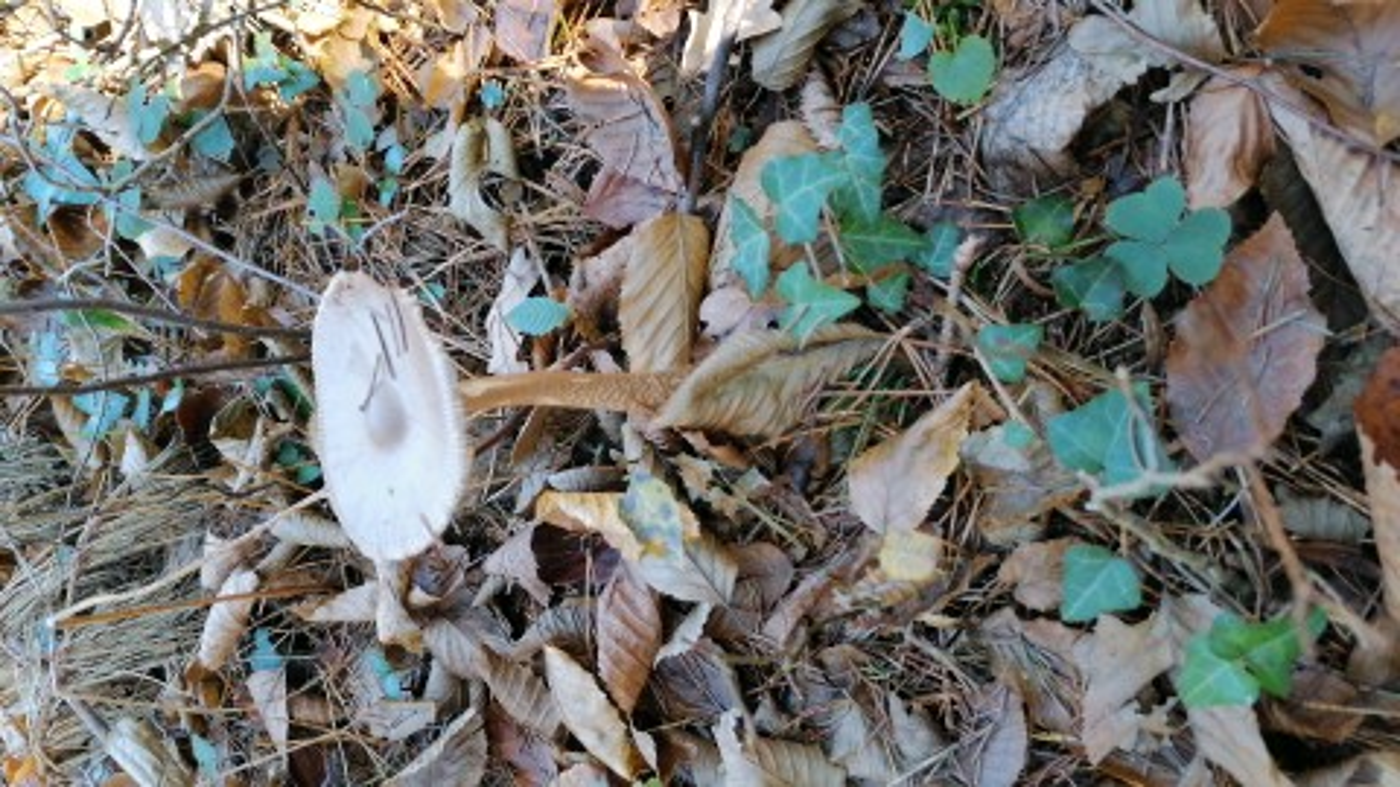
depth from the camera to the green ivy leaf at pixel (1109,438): 23 inches
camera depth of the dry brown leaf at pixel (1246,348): 23 inches
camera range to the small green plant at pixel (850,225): 25 inches
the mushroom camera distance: 25 inches
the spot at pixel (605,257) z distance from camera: 28 inches
